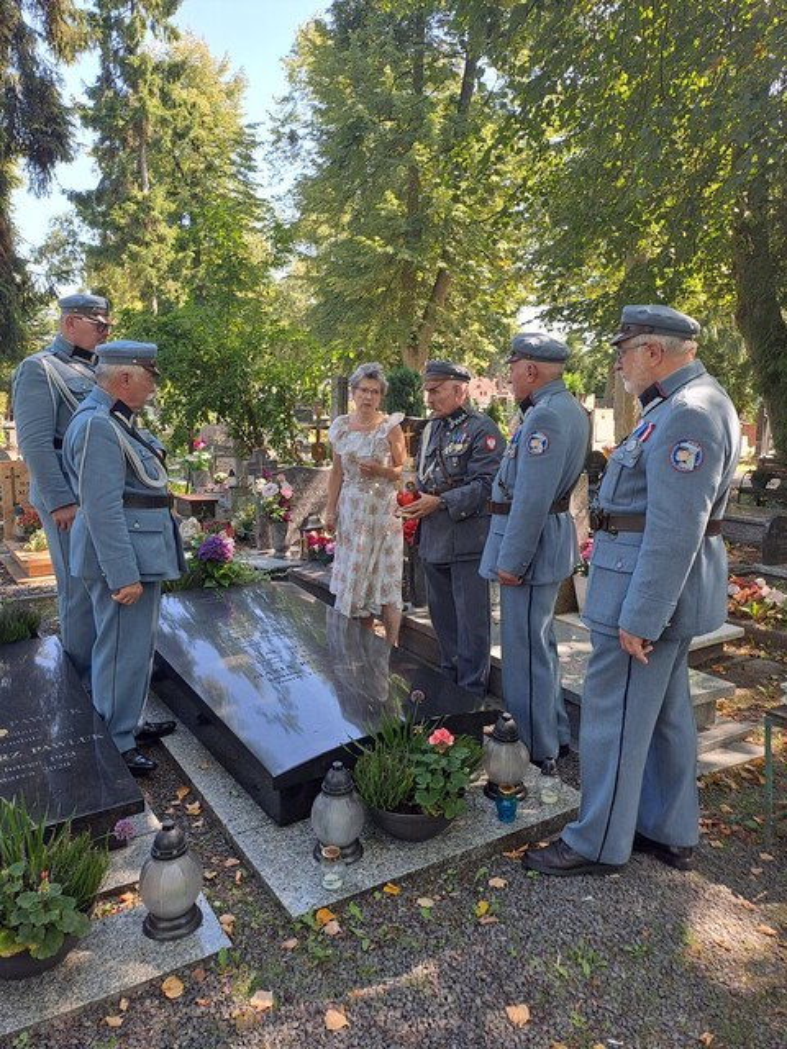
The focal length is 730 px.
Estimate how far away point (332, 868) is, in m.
2.729
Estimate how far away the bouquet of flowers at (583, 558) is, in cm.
547.5
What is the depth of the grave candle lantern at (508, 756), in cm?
305.9
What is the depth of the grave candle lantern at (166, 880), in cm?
235.2
